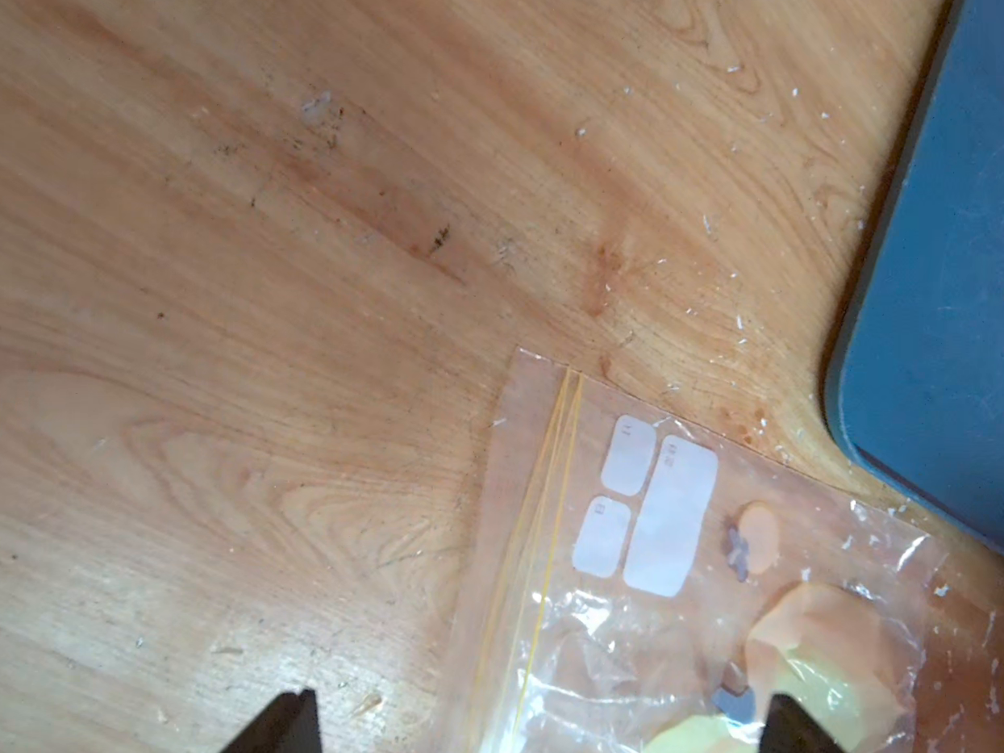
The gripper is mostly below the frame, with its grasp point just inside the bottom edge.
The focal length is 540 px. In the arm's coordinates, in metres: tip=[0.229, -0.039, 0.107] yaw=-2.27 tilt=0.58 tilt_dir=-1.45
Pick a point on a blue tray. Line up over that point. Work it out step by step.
Blue tray: at (972, 383)
Going straight down, the gripper lands at: (429, 562)
Offset right in the picture ≈ 0.274 m
Offset up in the picture ≈ 0.053 m
Picture right, in the arm's axes = (cos(yaw), sin(yaw)) = (cos(-2.27), sin(-2.27)) = (-0.644, -0.765)
Picture up, in the arm's axes = (-sin(yaw), cos(yaw)) = (0.765, -0.644)
Move = offset right × picture right + offset up × picture up = 0.274 × (-0.644, -0.765) + 0.053 × (0.765, -0.644) = (-0.136, -0.244) m
Target = tip + move = (0.229, -0.039) + (-0.136, -0.244) = (0.093, -0.283) m
Length of the move = √((-0.136)² + (-0.244)²) = 0.279 m
Lined up before the move (within 0.02 m)? 0.279 ≥ 0.02, so no
